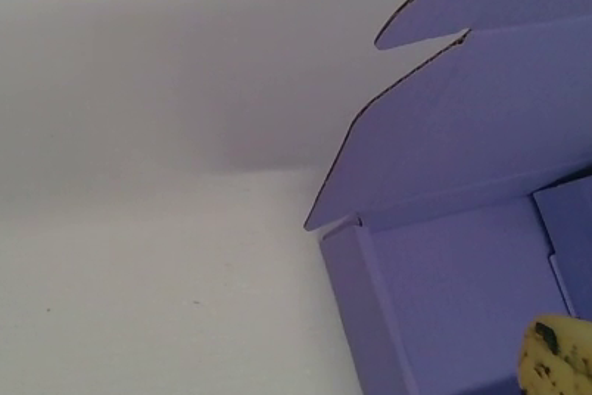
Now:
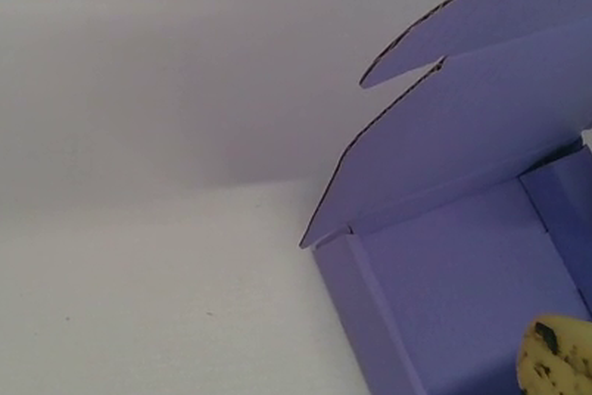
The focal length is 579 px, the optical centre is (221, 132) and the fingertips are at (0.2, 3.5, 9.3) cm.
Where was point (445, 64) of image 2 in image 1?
[468, 38]
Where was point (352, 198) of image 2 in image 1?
[363, 184]
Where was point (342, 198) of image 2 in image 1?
[351, 182]
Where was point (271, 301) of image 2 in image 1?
[265, 290]
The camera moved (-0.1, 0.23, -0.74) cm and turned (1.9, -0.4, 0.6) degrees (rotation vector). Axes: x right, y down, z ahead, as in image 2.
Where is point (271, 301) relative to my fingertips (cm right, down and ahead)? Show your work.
Same point in image 1: (265, 290)
Lens distortion: small
With the camera's turn undone = (265, 290) rotated by (-1.9, 0.4, -0.6) degrees = (271, 310)
Parallax in y = 310 - 301 = 9 px, too small to triangulate
Depth by eye ≈ 27.0 cm
Right of the camera = (x - centre x) · depth / focal length = (271 - 221) · 27.0 / 579 = 2.3 cm
Down from the camera = (y - centre y) · depth / focal length = (301 - 132) · 27.0 / 579 = 7.9 cm
Offset = (right, down, depth) - fingertips = (2.3, 7.9, 27.0) - (0.2, 3.5, 9.3) = (2.1, 4.4, 17.7) cm
Between the fingers? no
